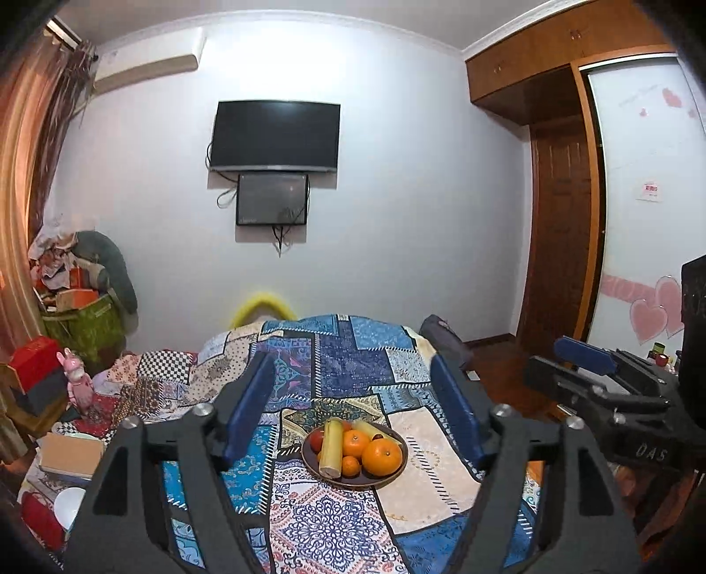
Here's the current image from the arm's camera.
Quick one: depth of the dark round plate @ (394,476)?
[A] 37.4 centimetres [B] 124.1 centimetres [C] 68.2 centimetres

A

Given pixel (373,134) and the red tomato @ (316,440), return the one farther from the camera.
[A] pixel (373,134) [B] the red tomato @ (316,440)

A

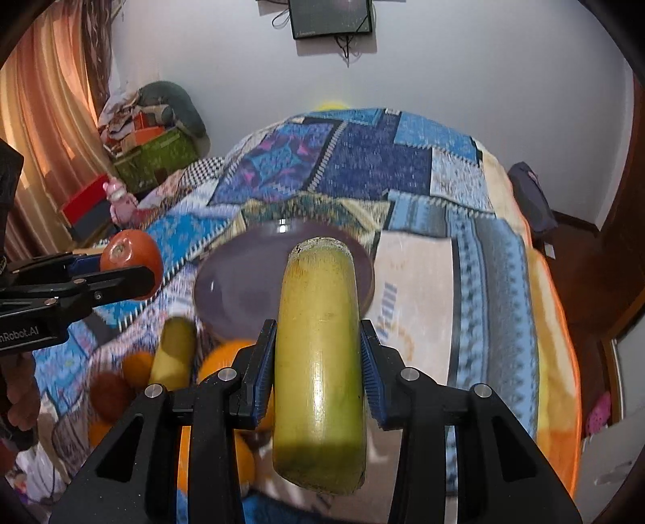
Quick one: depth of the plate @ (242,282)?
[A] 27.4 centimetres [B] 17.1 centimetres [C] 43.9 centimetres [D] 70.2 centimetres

A

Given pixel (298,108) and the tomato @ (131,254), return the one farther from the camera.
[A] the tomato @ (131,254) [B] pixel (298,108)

B

